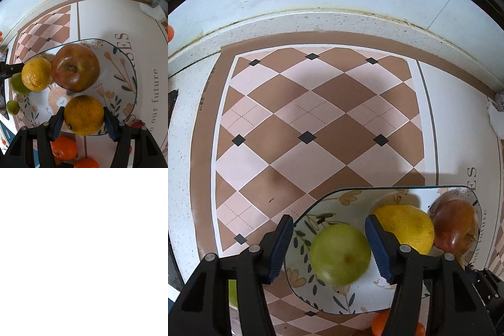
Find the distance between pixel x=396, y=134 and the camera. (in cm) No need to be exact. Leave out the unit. 18
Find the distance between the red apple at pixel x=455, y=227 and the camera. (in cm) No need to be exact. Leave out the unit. 12
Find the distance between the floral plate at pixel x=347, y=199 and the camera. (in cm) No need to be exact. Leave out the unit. 15
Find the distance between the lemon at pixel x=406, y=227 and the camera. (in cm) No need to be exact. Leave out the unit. 11
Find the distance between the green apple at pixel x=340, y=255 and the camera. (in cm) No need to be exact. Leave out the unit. 10
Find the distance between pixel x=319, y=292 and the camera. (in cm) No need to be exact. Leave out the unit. 14
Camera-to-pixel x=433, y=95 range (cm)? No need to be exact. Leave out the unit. 19
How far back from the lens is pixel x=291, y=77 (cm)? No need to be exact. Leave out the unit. 17
